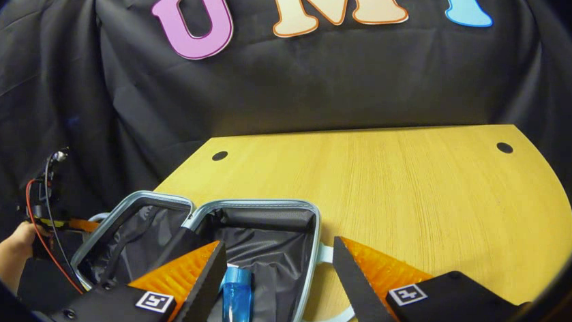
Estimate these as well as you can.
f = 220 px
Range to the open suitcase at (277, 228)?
about 13.9 inches
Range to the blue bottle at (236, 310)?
about 9.0 inches
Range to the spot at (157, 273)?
about 3.5 inches
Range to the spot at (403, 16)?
about 15.3 inches
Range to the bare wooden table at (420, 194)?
about 15.4 inches
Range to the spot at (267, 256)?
about 12.6 inches
